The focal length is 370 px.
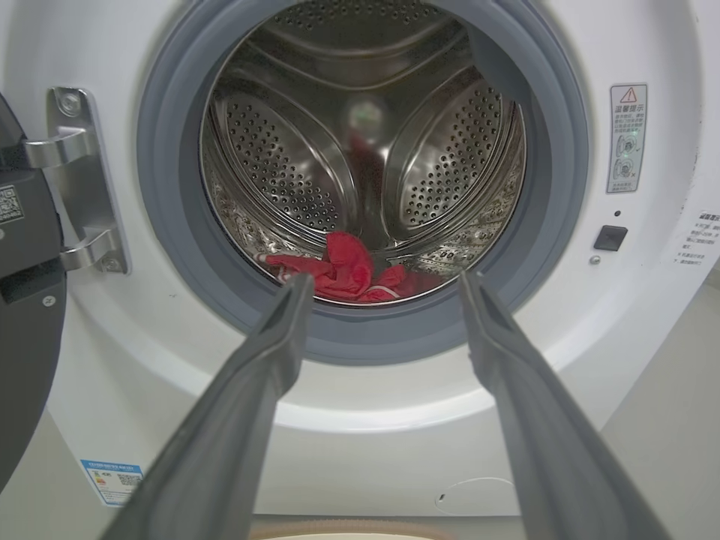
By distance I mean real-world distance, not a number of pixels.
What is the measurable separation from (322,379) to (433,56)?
1.635ft

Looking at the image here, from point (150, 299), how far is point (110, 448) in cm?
21.7

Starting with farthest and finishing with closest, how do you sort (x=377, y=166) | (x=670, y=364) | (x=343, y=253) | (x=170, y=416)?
(x=670, y=364) > (x=377, y=166) > (x=343, y=253) > (x=170, y=416)

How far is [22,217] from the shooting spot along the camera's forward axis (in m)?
0.233

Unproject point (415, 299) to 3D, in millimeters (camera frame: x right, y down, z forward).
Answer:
(66, 35, 433)

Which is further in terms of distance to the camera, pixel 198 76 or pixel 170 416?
pixel 170 416

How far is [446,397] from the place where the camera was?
40.2 cm

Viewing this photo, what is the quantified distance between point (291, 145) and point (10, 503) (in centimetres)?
65.5

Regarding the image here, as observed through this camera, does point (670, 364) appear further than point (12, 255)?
Yes

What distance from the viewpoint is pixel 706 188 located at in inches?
9.77

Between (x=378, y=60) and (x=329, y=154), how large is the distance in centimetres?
16.8

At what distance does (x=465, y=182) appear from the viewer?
66.5 centimetres

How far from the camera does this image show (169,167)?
27.5 cm

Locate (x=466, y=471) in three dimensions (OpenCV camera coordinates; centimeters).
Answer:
(13.2, 25.2, 45.5)

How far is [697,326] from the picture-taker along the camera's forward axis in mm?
990

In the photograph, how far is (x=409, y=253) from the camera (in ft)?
2.350

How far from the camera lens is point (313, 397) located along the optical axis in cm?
40.6

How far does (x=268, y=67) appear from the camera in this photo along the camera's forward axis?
1.866 ft

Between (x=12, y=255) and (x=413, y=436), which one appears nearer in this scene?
(x=12, y=255)

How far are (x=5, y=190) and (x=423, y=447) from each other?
0.424m

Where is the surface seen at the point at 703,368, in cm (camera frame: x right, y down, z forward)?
(86.6, 25.2, 84.6)

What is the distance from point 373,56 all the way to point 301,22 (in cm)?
11.3

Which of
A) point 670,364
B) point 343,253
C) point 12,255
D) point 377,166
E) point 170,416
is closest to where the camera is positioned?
point 12,255
